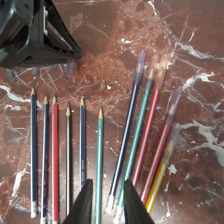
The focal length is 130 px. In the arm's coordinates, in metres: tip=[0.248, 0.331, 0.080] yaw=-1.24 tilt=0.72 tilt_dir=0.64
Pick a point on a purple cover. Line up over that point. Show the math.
Purple cover: pixel (69, 66)
Going straight down, the gripper lands at: (121, 168)
Error right in the image ~ -0.080 m
Error up in the image ~ 0.140 m
Image right, in the arm's axes = (cos(yaw), sin(yaw)) = (cos(-1.24), sin(-1.24)) = (0.325, -0.946)
Image up, in the arm's axes = (-sin(yaw), cos(yaw)) = (0.946, 0.325)
Move = error right * image right + error up * image up = -0.080 * (0.325, -0.946) + 0.140 * (0.946, 0.325) = (0.106, 0.121) m
Target = tip + move = (0.248, 0.331) + (0.106, 0.121) = (0.354, 0.452) m
Length of the move = sqrt(0.106**2 + 0.121**2) = 0.161 m
Already lined up (within 0.02 m)? 0.161 >= 0.02, so no
